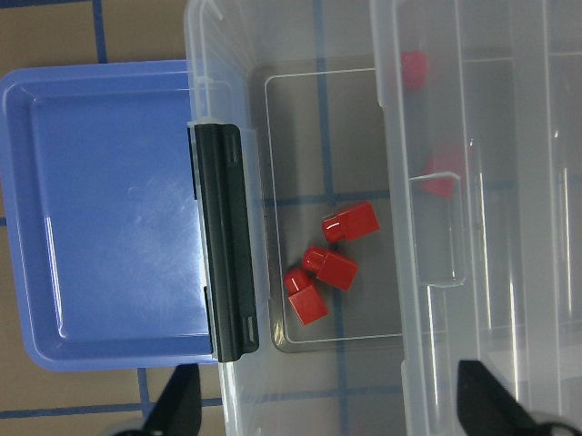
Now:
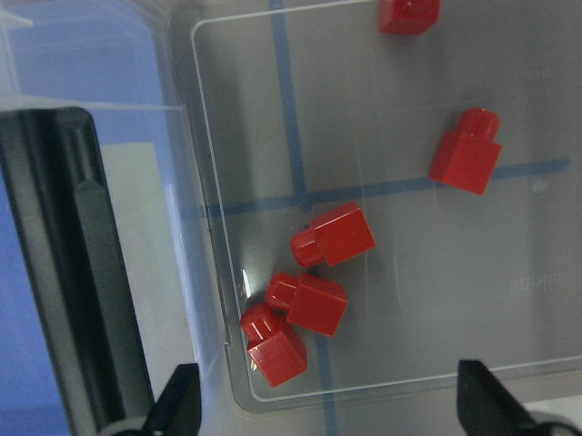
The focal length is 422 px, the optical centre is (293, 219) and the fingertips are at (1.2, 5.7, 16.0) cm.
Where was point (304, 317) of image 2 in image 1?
[328, 276]
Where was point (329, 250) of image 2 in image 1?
[348, 230]
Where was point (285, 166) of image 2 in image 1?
[320, 175]
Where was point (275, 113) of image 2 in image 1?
[316, 138]
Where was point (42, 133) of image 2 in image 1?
[217, 137]
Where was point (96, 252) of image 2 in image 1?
[234, 209]
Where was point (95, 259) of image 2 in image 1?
[233, 213]
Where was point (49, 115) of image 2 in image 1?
[220, 128]
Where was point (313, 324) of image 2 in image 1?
[334, 281]
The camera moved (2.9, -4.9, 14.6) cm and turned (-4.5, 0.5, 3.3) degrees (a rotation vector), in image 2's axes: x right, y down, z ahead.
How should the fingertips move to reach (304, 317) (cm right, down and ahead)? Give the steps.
In image 1: (328, 276)
Lens distortion: small
Without the rotation = (328, 276) rotated by (4.5, -0.5, -3.3) degrees = (326, 241)
Shift in y = 241 − 317 = -76 px
Pixels from centre = 241 − 219 = 22 px
Depth = (focal length × move down − pixels from centre × move ahead) / shift = (422 × (-4.9) − 22 × 14.6) / (-76) = (-2067.8 − 321.2) / (-76) = -2389 / (-76) = 31.4 cm
Right of the camera = (x − centre x) × depth / focal length = (304 − 293) × 31.4 / 422 = 0.8 cm
Down from the camera = (y − centre y) × depth / focal length = (317 − 219) × 31.4 / 422 = 7.3 cm
Offset = (right, down, depth) − fingertips = (0.8, 7.3, 31.4) − (1.2, 5.7, 16.0) = (-0.4, 1.6, 15.4) cm
Between the fingers? no
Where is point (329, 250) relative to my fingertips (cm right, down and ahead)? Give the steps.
In image 1: (348, 230)
Lens distortion: small
Without the rotation = (348, 230) rotated by (4.5, -0.5, -3.3) degrees = (344, 194)
Shift in y = 194 − 250 = -56 px
Pixels from centre = 194 − 219 = -25 px
Depth = (focal length × move down − pixels from centre × move ahead) / shift = (422 × (-4.9) − (-25) × 14.6) / (-56) = (-2067.8 − (-365)) / (-56) = -1702.8 / (-56) = 30.4 cm
Right of the camera = (x − centre x) × depth / focal length = (329 − 293) × 30.4 / 422 = 2.6 cm
Down from the camera = (y − centre y) × depth / focal length = (250 − 219) × 30.4 / 422 = 2.2 cm
Offset = (right, down, depth) − fingertips = (2.6, 2.2, 30.4) − (1.2, 5.7, 16.0) = (1.4, -3.5, 14.4) cm
Between the fingers? no
